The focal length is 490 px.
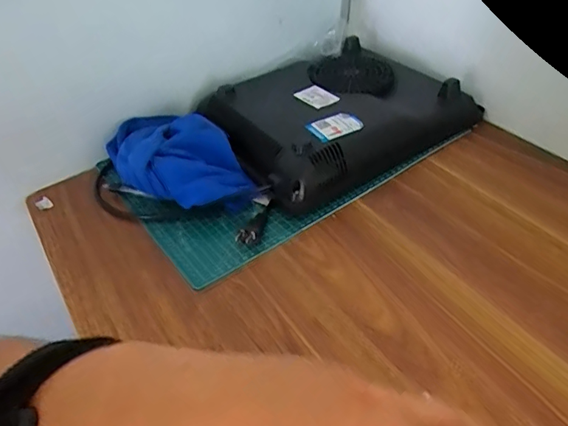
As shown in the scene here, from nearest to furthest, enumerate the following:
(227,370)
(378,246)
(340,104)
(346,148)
(227,370)
(378,246)
(346,148)
(340,104)

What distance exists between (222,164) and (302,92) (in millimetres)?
166

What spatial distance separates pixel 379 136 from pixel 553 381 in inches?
13.16

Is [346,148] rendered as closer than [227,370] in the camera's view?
No

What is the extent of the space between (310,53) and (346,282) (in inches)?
17.16

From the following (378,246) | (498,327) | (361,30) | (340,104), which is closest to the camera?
(498,327)

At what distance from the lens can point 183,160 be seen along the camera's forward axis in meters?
0.61

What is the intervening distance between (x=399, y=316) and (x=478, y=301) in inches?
3.16

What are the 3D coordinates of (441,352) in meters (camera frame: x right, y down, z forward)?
(0.139, 0.122, 0.429)

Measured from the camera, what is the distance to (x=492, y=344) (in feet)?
1.42

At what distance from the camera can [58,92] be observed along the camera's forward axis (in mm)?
548

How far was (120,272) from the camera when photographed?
50.9 cm

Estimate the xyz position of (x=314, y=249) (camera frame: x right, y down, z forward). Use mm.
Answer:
(34, 40, 534)

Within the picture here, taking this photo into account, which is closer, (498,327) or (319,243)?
(498,327)

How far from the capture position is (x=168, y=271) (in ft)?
1.67

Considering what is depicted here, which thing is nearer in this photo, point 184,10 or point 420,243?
point 420,243

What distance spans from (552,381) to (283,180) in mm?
338

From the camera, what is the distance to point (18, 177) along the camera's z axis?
0.72 m

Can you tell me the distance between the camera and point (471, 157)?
0.64 m

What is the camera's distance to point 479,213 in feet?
1.86

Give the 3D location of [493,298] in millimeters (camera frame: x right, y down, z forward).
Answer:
(203, 83, 472)

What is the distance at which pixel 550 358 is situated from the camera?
419 millimetres

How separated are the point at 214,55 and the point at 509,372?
0.60m
